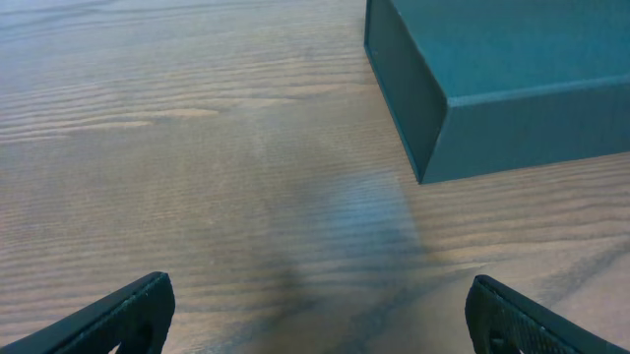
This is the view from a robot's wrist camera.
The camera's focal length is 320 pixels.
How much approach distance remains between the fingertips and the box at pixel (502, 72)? 4.8 in
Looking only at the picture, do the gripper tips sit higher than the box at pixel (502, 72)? no
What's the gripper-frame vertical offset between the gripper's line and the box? 1.8 in up
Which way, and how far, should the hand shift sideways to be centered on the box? 4.3 in right
